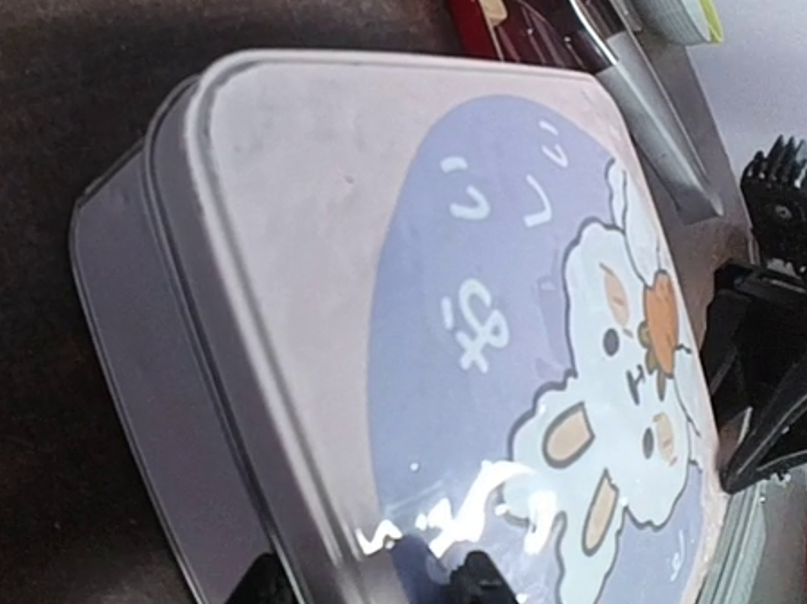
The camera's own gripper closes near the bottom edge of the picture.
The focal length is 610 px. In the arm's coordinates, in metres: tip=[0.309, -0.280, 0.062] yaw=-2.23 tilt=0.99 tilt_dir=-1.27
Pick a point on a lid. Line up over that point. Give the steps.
Lid: pixel (423, 250)
Spot straight below the gripper: (370, 581)
Error right in the picture ~ 0.001 m
Error up in the picture ~ 0.055 m
Picture right, in the arm's axes = (cos(yaw), sin(yaw)) = (cos(-2.23), sin(-2.23)) = (-0.612, -0.790)
Picture up, in the arm's axes = (-sin(yaw), cos(yaw)) = (0.790, -0.612)
Move = error right * picture right + error up * picture up = 0.001 * (-0.612, -0.790) + 0.055 * (0.790, -0.612) = (0.043, -0.034) m
Target = tip + move = (0.309, -0.280) + (0.043, -0.034) = (0.352, -0.314) m
Distance to move = sqrt(0.043**2 + (-0.034)**2) = 0.055 m
Lined up before moving (within 0.02 m)? 0.055 >= 0.02, so no
